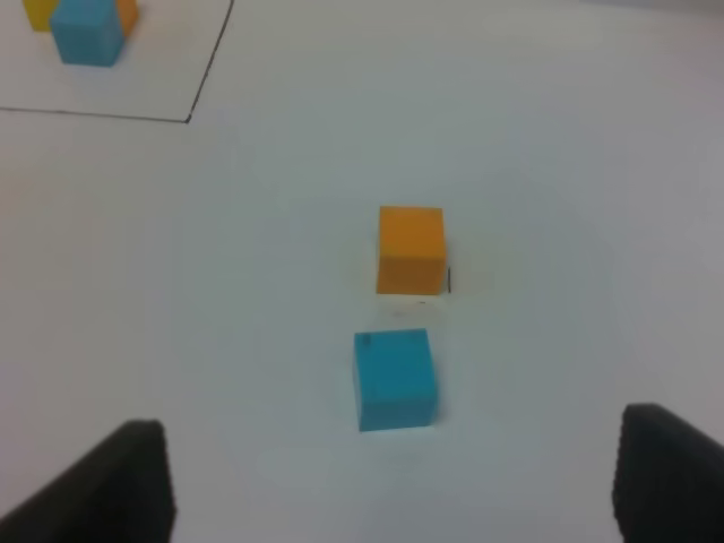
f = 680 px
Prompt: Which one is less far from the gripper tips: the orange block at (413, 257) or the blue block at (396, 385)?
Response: the blue block

